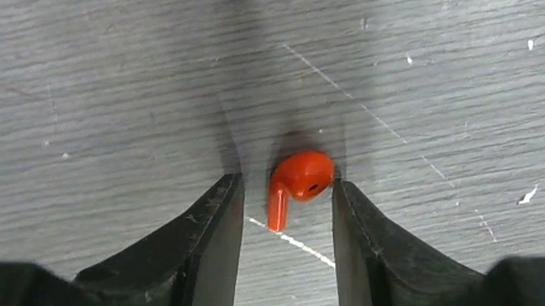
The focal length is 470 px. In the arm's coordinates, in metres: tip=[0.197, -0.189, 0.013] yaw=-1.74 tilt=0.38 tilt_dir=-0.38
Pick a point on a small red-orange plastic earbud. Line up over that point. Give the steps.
Small red-orange plastic earbud: at (304, 175)
Going straight down, the gripper lands at: (284, 185)
Gap right in the image ≈ 0.006 m
Gap up in the image ≈ 0.007 m
Image right, in the arm's axes = (cos(yaw), sin(yaw)) = (cos(-1.74), sin(-1.74)) = (-0.168, -0.986)
Image up, in the arm's axes = (-sin(yaw), cos(yaw)) = (0.986, -0.168)
Move = gap right × image right + gap up × image up = 0.006 × (-0.168, -0.986) + 0.007 × (0.986, -0.168) = (0.006, -0.007) m
New position = tip + move = (0.197, -0.189) + (0.006, -0.007) = (0.203, -0.196) m
Length of the move = √(0.006² + (-0.007)²) = 0.009 m
Already lined up (within 0.02 m)? 0.009 < 0.02, so yes
